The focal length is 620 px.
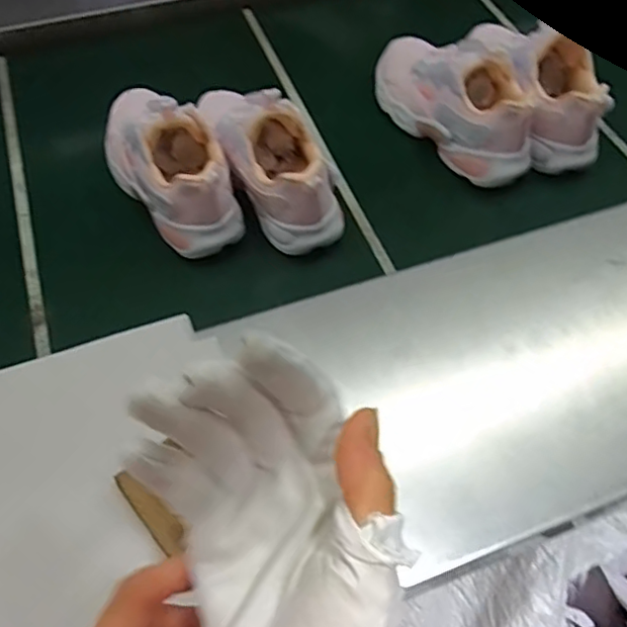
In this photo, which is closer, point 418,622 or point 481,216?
point 418,622

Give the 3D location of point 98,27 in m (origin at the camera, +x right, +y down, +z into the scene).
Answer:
(-0.259, -0.345, 0.743)

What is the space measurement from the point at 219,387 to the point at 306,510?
0.179 feet

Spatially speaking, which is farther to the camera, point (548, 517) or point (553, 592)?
point (553, 592)

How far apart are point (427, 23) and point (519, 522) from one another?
732mm

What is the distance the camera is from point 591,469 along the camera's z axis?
17.61 inches

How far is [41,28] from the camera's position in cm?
71.8

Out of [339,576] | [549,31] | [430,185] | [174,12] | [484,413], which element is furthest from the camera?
[174,12]

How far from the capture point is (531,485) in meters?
0.44

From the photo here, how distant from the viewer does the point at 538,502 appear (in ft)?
1.42

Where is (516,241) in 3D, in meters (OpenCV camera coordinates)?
(0.182, -0.065, 0.553)

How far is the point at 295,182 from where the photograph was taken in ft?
1.70

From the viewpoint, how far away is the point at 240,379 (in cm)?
20.4

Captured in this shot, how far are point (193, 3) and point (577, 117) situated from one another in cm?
48.4

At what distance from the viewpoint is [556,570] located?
52.4 centimetres

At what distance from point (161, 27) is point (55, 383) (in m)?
0.55

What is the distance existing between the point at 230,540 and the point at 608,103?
55.6 cm

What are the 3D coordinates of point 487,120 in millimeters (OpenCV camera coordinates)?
(166, -183, 585)

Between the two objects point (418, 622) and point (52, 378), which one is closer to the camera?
point (52, 378)

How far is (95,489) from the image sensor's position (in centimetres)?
37.3

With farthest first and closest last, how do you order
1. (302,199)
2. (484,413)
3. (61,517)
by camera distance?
(302,199)
(484,413)
(61,517)

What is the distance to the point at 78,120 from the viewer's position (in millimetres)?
820

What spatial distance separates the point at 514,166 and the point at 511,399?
0.25m
